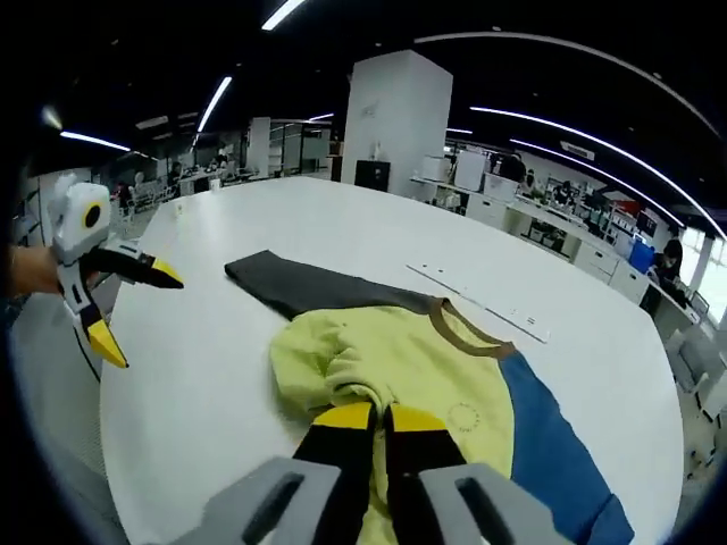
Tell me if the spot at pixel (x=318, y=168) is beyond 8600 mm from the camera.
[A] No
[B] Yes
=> A
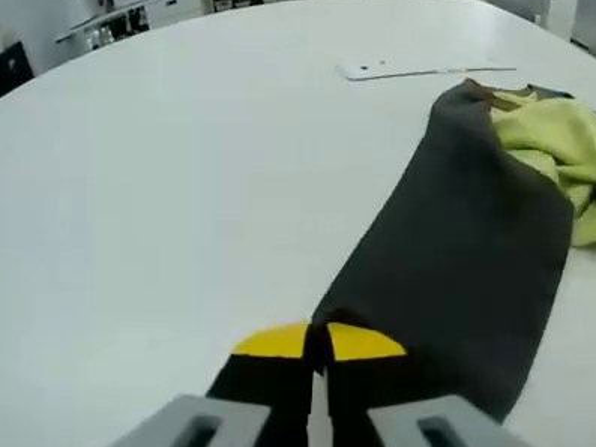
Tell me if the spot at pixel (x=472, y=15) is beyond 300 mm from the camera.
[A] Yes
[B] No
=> A
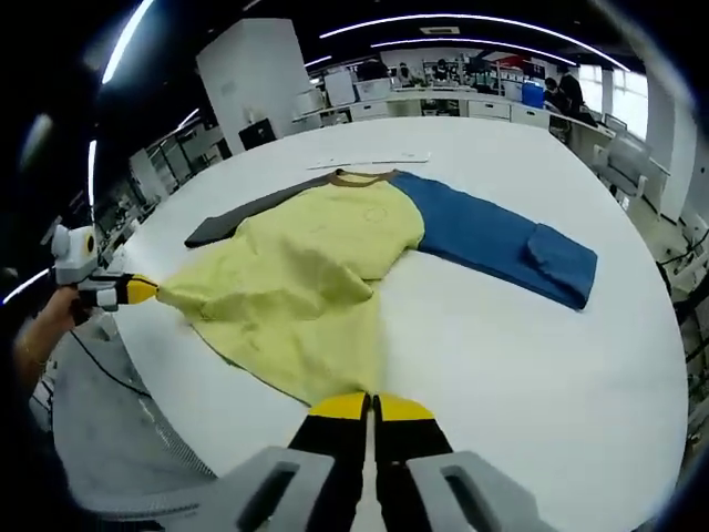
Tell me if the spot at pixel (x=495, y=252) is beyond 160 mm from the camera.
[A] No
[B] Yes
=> B
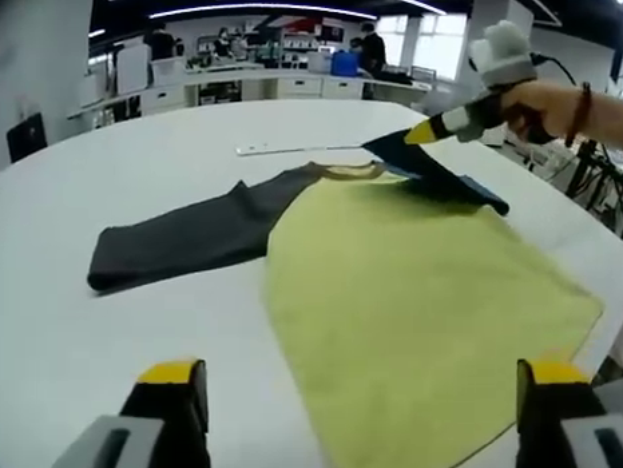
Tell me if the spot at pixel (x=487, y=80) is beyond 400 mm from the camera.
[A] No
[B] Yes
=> A
